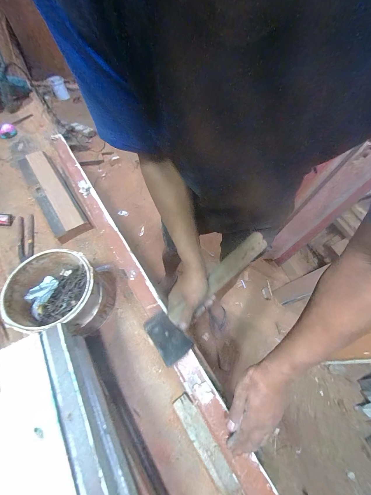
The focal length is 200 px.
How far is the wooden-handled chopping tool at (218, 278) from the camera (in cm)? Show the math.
Opposite edges: (151, 341), (266, 244)
True size across the view ≈ 33.8 cm
Size in pixels = √((266 - 151)² + (341 - 244)²) = 150 px
Depth = focal length · true size / size in pixels = 200 · 33.8 / 150 = 45.1 cm
